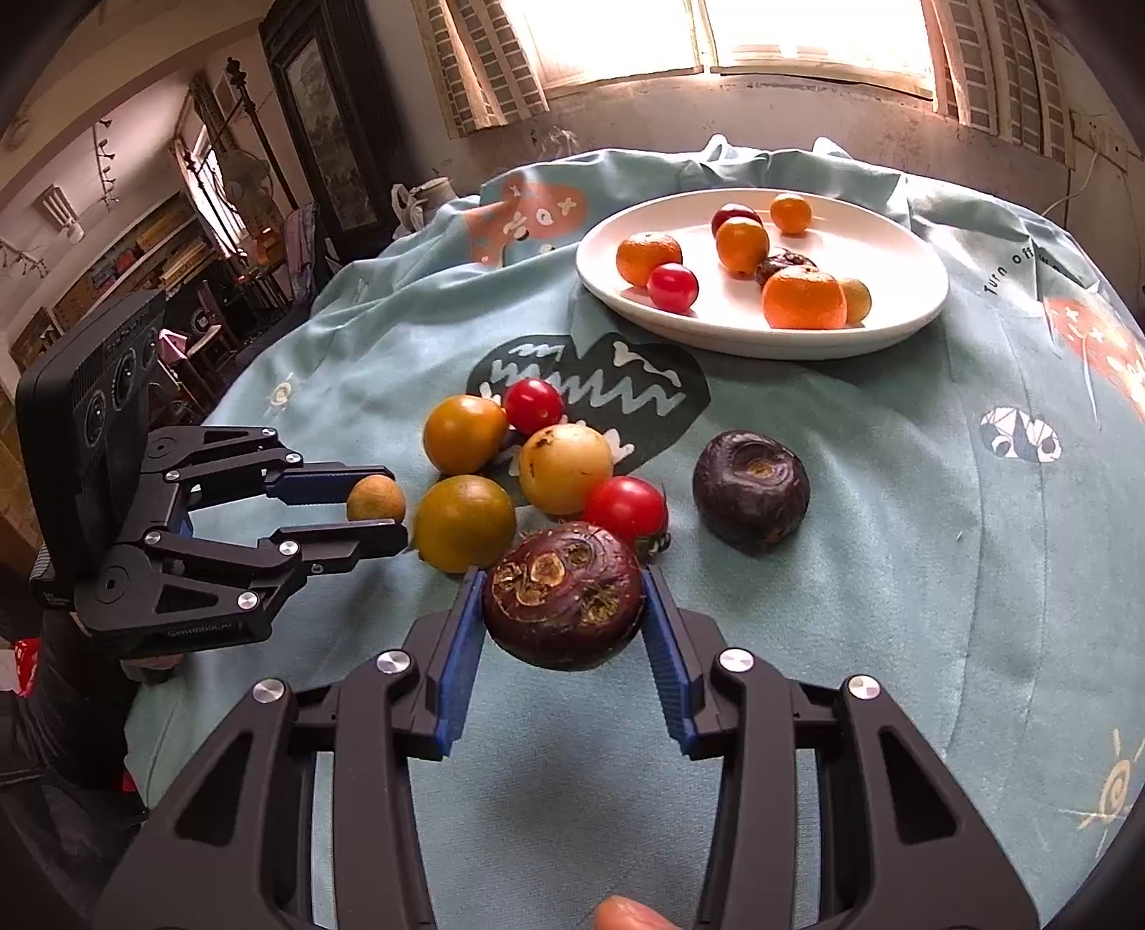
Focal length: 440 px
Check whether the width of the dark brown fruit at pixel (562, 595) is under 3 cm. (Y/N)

N.

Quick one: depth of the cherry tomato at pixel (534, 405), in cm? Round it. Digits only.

21

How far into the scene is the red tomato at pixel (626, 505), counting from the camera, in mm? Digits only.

150

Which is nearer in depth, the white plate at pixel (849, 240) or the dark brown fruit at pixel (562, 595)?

dark brown fruit

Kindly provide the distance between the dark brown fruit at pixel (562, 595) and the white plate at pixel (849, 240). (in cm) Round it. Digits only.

35

